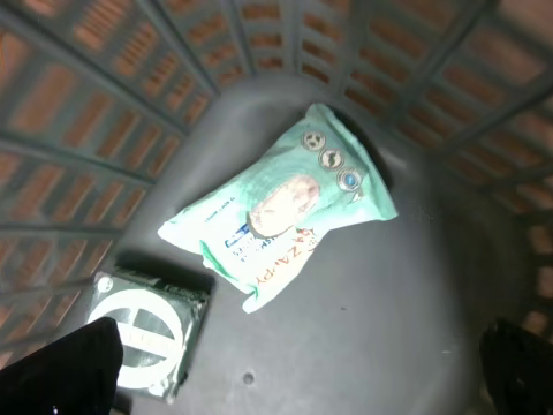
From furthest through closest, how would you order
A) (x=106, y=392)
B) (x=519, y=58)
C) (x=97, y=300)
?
(x=97, y=300), (x=519, y=58), (x=106, y=392)

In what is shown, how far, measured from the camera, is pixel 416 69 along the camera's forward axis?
0.16 metres

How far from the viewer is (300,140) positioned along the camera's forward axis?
218 mm

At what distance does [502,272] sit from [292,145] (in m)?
0.15

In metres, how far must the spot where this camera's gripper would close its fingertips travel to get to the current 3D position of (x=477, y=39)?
0.12

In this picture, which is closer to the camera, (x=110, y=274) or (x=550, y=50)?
(x=550, y=50)

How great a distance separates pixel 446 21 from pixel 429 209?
5.09 inches

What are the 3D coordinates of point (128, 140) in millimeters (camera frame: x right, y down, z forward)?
(-72, -33, 186)

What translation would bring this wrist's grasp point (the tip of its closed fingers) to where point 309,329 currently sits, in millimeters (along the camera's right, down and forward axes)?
(16, 43, 139)

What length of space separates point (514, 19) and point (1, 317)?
0.787 ft

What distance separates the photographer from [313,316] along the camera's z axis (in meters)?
0.23

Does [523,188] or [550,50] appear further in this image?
[523,188]

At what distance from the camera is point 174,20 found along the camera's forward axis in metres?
0.16

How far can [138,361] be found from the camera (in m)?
0.22

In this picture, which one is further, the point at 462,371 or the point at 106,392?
the point at 462,371

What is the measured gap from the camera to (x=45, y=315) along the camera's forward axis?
212 mm

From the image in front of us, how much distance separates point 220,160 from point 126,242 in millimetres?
78

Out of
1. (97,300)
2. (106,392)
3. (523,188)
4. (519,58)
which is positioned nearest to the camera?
(106,392)

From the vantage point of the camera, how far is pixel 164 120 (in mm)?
203

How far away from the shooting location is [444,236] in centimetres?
22.9

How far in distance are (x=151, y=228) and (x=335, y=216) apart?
117 millimetres

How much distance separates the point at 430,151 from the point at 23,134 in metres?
0.19

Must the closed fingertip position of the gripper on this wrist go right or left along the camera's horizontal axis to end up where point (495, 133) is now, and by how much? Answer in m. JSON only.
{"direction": "right", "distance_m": 0.094}

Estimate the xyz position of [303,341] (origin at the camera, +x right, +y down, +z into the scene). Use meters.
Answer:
(0.017, 0.084, 0.235)

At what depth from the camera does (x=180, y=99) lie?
20.3 centimetres

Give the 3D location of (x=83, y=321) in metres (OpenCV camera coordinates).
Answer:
(-0.118, 0.069, 0.234)

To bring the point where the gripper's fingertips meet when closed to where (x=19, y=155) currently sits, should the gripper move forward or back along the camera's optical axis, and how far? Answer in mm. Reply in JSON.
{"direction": "forward", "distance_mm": 42}
